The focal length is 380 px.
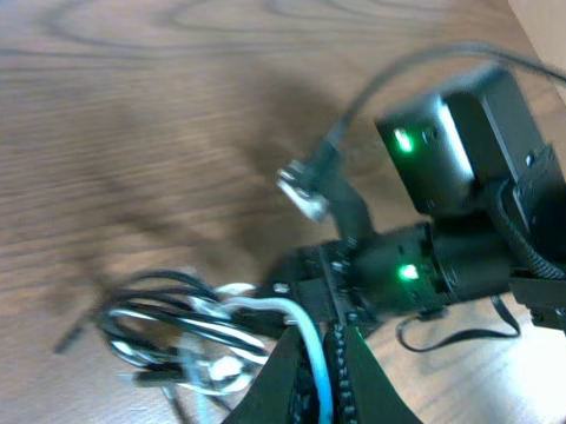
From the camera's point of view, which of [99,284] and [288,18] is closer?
[99,284]

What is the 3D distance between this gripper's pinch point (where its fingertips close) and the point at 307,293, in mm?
140

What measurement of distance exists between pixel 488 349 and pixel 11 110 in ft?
1.82

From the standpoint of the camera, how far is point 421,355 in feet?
1.35

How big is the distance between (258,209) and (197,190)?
0.06 metres

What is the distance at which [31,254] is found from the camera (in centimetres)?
31.8

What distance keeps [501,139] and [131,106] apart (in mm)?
335

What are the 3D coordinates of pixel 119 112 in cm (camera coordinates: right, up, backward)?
(-15.2, 9.4, -37.7)

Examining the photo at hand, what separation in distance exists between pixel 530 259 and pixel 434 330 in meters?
0.29

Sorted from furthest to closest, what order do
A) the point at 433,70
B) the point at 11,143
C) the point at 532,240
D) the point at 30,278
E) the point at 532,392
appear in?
the point at 433,70 > the point at 532,392 > the point at 11,143 > the point at 30,278 > the point at 532,240

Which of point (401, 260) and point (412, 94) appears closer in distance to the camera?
point (401, 260)

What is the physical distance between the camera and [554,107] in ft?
2.20

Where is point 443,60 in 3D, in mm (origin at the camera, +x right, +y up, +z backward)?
(258, 243, -588)

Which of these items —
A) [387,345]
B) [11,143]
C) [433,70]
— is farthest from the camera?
[433,70]

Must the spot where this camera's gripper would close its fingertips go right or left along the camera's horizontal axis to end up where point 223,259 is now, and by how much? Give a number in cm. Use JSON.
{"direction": "left", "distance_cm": 6.4}

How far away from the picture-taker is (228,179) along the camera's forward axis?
395 mm

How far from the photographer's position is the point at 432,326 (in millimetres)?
428

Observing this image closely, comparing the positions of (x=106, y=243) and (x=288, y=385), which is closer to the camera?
(x=288, y=385)

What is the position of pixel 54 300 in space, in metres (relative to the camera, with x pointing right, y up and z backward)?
(-0.175, -0.069, -0.314)

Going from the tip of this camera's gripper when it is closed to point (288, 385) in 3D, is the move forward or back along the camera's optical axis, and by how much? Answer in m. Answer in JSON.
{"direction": "back", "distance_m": 0.029}

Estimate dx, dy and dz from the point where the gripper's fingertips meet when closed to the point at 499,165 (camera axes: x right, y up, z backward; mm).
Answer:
(90, 55, -71)

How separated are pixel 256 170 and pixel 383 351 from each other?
0.23 metres

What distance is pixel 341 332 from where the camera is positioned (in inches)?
3.41

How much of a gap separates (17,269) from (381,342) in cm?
33.4

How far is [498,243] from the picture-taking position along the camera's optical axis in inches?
7.41

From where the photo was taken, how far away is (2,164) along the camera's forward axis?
330 mm

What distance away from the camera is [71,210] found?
1.106 feet
